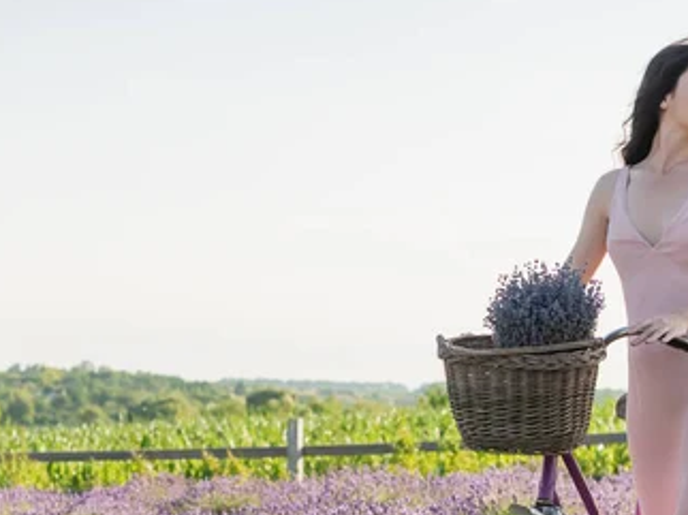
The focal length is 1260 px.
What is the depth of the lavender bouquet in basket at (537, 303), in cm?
321.5
